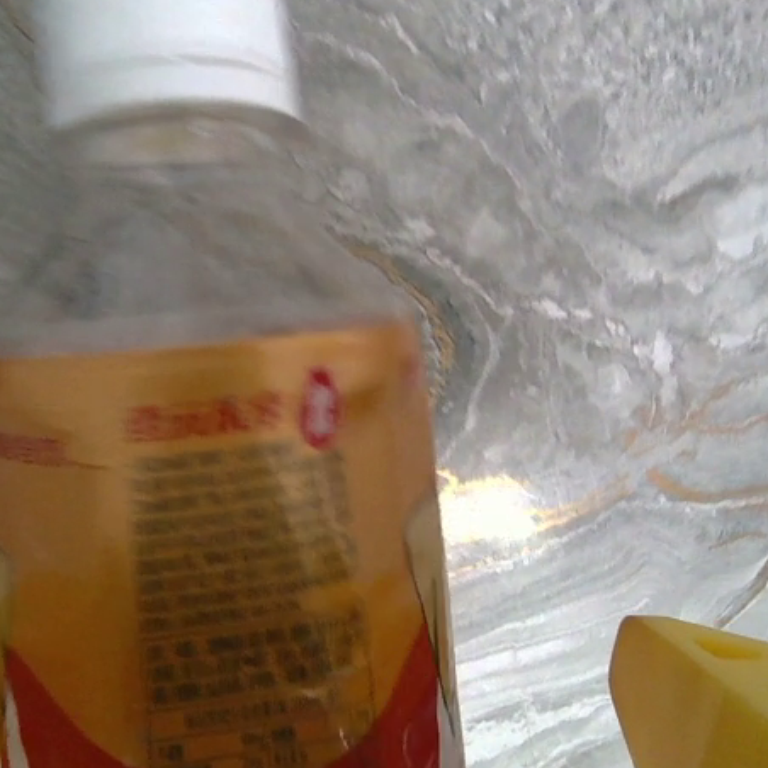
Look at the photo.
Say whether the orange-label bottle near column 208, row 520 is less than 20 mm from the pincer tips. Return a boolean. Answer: false
